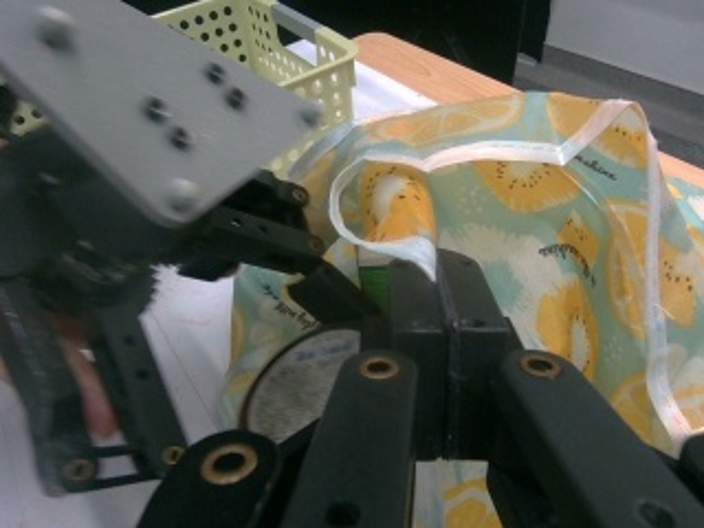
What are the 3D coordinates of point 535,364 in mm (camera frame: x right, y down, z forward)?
(28, 15, 71)

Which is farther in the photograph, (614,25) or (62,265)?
(614,25)

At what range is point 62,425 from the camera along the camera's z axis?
0.124 m

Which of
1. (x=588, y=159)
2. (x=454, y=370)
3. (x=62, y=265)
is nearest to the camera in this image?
(x=454, y=370)

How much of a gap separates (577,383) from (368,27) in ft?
4.530

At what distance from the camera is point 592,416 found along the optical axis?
0.059 meters

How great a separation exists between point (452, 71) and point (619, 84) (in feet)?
4.356

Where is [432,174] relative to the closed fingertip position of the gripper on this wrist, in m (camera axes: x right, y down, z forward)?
(0.010, -0.036, 0.049)

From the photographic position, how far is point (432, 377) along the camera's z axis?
0.266ft

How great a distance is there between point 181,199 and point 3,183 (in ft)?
0.176

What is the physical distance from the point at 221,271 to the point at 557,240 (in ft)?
0.403

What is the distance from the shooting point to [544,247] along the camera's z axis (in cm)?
16.3

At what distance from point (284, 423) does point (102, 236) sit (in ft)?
0.272

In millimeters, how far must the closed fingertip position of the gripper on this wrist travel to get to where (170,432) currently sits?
83

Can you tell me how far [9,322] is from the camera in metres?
0.119

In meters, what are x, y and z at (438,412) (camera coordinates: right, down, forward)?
(0.015, 0.026, 0.081)

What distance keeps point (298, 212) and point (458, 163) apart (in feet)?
0.225

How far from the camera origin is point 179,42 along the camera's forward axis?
12.0 cm

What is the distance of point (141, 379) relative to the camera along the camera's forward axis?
5.44 inches

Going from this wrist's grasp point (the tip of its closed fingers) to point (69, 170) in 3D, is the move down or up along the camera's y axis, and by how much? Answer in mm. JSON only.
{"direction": "up", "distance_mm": 29}

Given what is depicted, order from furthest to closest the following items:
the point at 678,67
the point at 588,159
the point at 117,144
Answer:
the point at 678,67, the point at 588,159, the point at 117,144

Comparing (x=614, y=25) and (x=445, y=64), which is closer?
(x=445, y=64)

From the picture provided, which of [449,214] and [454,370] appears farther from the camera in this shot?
[449,214]

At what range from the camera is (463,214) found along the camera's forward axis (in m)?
0.163

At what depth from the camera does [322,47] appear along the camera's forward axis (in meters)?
0.387

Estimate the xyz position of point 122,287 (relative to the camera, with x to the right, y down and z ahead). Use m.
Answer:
(-0.064, 0.006, 0.138)

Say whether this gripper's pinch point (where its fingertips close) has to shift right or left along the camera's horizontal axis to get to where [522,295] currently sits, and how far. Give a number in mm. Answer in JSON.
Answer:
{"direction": "right", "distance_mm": 42}
